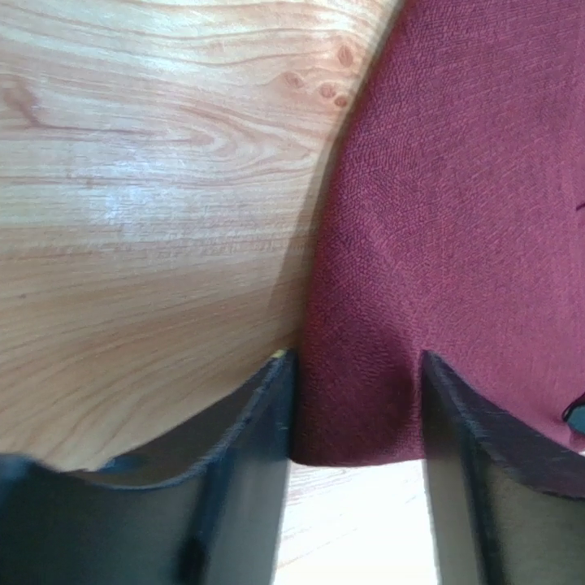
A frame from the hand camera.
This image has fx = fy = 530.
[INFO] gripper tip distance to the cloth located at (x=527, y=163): 113 mm.
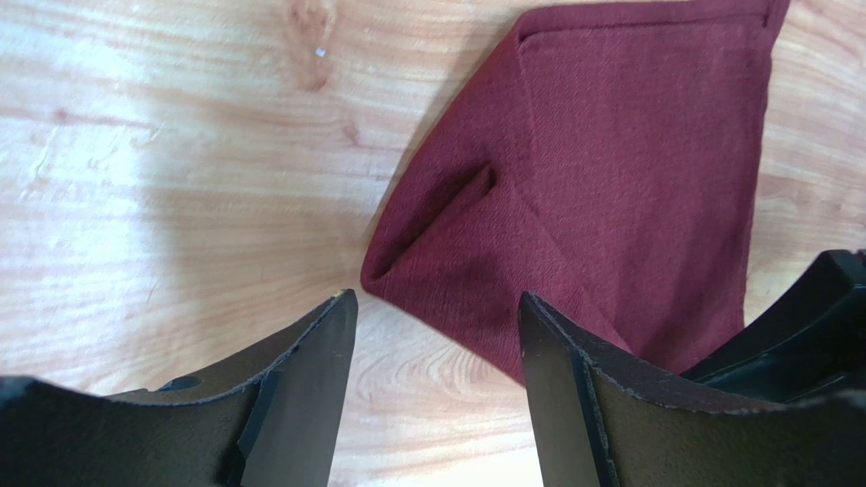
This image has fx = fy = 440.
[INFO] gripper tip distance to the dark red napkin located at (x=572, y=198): 86 mm.
